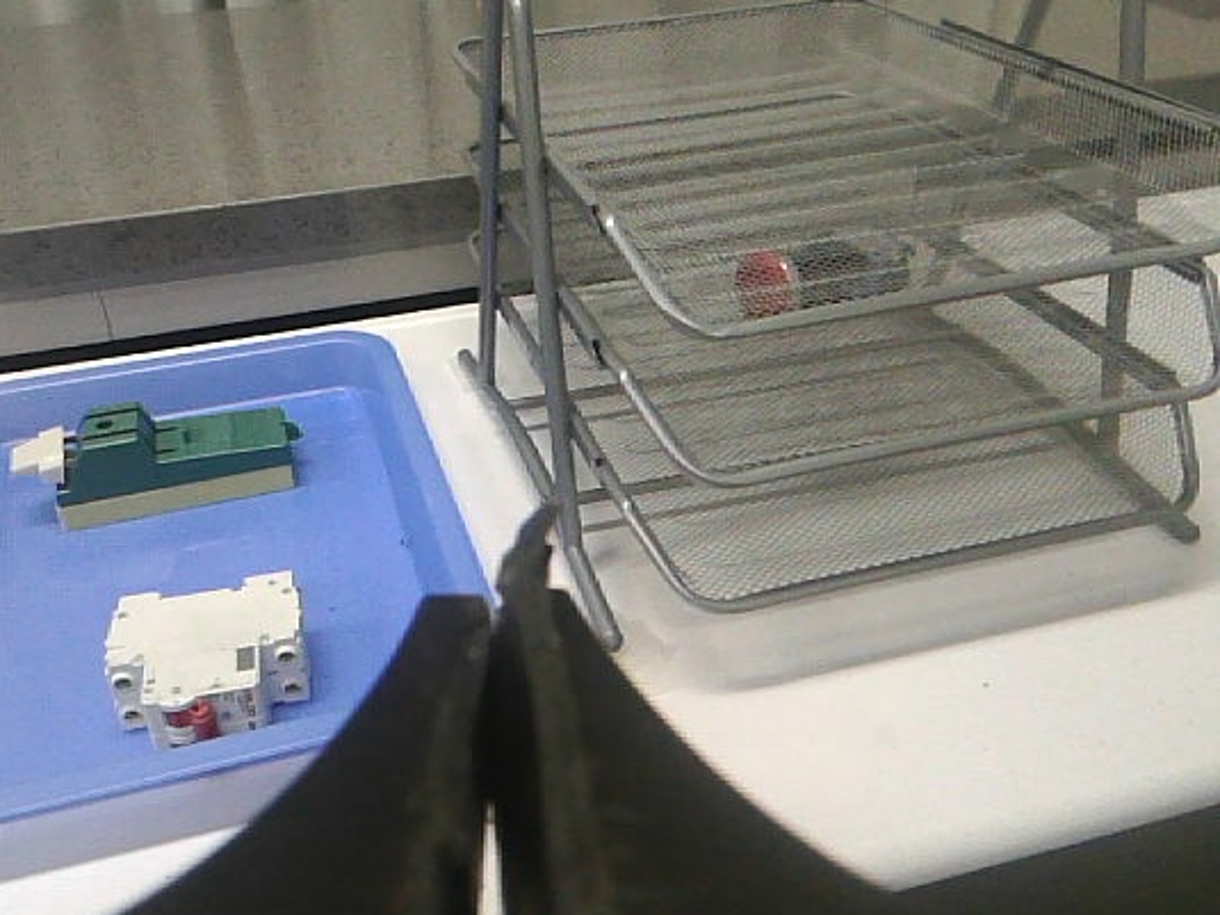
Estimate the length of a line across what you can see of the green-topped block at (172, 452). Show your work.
Actual size ≈ 12.8 cm
Edges: (44, 477), (297, 428)
Size in the image = sqrt((297 - 44)^2 + (477 - 428)^2) = 258 px
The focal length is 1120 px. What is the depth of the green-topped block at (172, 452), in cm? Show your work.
Depth = focal length * actual size / size in the image = 1120 * 12.8 / 258 = 55.6 cm
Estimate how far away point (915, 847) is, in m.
0.39
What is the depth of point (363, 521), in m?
0.57
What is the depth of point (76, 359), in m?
0.75
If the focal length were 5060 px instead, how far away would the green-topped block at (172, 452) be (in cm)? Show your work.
Depth = focal length * actual size / size in the image = 5060 * 12.8 / 258 = 251.0 cm
